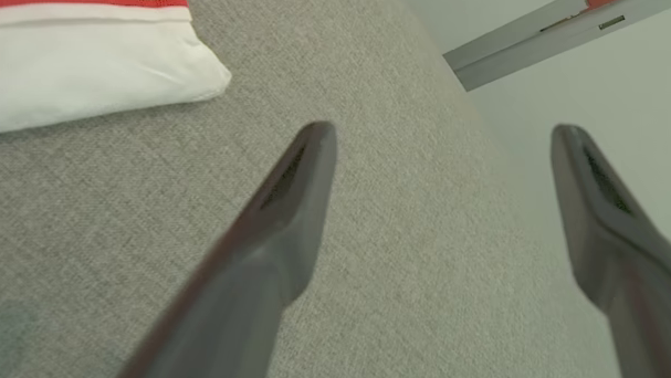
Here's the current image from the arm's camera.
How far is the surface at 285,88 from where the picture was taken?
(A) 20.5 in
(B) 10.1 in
(B)
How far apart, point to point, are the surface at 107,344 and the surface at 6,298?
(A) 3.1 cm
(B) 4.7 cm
(A)
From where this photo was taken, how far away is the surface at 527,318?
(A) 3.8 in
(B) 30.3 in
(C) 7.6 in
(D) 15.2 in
(D)
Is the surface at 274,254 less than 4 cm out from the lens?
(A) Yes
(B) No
(B)
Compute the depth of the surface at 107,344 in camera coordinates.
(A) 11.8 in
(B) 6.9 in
(B)
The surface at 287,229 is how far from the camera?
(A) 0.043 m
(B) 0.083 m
(B)
